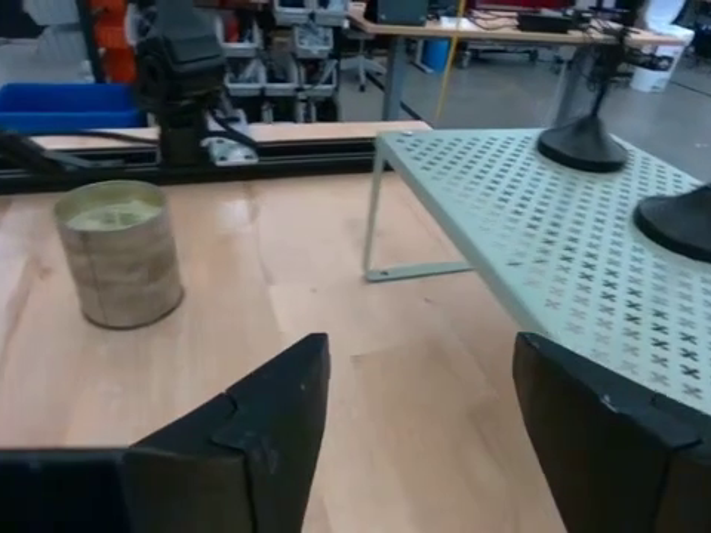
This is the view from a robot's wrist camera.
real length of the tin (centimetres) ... 11
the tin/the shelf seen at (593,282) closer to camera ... shelf
